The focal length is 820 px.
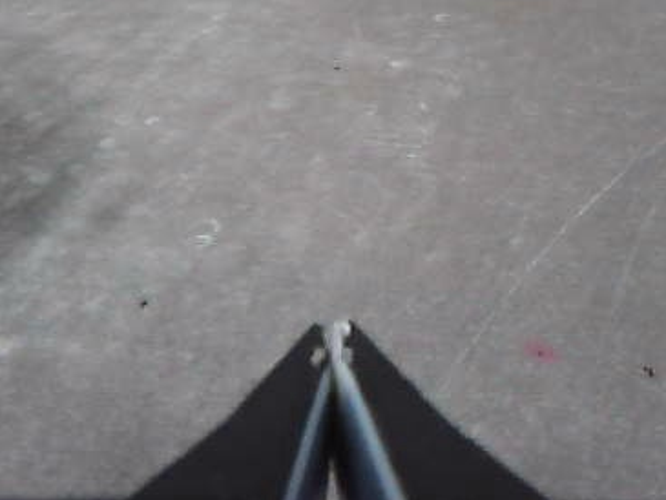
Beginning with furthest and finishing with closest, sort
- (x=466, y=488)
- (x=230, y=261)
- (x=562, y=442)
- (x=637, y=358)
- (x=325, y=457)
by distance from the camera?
(x=230, y=261)
(x=637, y=358)
(x=562, y=442)
(x=325, y=457)
(x=466, y=488)

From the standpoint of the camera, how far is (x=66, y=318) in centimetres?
33.6

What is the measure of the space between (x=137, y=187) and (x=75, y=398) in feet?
0.469

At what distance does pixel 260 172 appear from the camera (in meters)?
0.418

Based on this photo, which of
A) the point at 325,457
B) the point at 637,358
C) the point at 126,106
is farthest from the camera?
the point at 126,106

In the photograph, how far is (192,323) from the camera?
328 millimetres

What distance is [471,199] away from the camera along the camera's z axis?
15.16 inches

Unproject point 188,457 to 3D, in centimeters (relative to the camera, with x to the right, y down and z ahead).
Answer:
(-1.5, 2.1, 8.7)

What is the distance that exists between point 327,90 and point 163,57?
0.130m

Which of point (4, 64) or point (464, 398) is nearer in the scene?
point (464, 398)

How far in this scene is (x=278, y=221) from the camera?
0.381 metres

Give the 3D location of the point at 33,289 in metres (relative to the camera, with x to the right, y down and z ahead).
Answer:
(-0.127, 0.016, 0.353)

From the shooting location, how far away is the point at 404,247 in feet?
1.175

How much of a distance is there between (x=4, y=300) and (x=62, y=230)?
0.050 m

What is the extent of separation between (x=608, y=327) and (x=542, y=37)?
28.0 cm

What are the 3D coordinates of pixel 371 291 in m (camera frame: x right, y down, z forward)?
(0.016, 0.017, 0.337)

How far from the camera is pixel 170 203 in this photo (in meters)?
0.400

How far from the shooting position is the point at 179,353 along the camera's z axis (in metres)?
0.316

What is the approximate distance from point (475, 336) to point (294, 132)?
186 millimetres

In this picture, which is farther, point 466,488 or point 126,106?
point 126,106

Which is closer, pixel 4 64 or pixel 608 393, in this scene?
pixel 608 393

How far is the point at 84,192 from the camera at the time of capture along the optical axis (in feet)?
1.353
